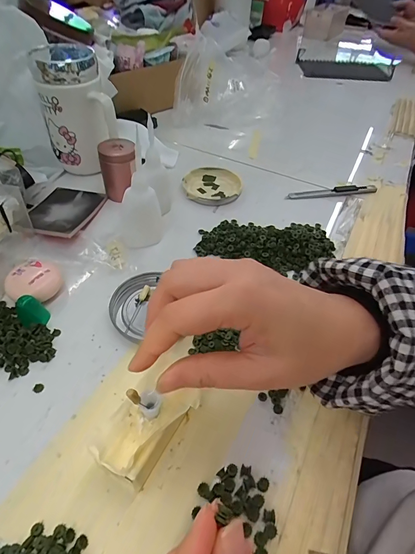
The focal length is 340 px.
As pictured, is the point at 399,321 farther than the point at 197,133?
No

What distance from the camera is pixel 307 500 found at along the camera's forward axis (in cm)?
22.2

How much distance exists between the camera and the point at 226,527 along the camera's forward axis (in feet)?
0.475

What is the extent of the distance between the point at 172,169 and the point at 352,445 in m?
0.402

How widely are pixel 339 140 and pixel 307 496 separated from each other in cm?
109.5

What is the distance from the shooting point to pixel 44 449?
0.235 m

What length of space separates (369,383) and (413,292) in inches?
2.31

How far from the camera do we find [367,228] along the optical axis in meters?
0.418

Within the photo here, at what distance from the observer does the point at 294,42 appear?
1.178m

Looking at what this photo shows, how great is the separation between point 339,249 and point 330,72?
678 mm

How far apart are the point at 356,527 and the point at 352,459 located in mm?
134

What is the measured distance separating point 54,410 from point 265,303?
0.610 feet

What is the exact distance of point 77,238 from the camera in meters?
0.369

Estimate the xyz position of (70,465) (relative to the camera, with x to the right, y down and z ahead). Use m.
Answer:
(-0.093, 0.128, 0.228)

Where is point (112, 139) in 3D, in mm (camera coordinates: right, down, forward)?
(-117, -168, 412)

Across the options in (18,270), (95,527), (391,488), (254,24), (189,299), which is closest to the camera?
(189,299)

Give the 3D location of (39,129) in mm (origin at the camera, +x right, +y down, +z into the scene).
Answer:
(-218, -191, 437)

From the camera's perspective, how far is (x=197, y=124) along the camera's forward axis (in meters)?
0.594

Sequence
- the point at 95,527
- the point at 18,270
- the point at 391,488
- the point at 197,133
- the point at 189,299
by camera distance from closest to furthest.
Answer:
the point at 189,299, the point at 95,527, the point at 18,270, the point at 391,488, the point at 197,133

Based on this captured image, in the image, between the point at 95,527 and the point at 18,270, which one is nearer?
the point at 95,527

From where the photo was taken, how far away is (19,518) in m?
0.207

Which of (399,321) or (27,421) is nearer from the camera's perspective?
(399,321)

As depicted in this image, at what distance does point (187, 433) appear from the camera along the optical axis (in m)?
0.246
